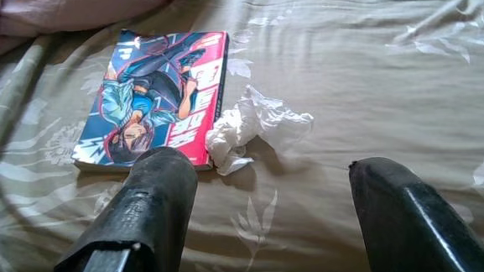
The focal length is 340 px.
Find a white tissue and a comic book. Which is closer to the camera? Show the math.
White tissue: at (262, 116), depth ≈ 34.6 cm
Comic book: at (159, 97), depth ≈ 40.4 cm
Comparison: 34.6 < 40.4
Answer: white tissue
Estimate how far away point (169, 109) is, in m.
0.393
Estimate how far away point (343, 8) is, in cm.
48.8
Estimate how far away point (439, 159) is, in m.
0.355
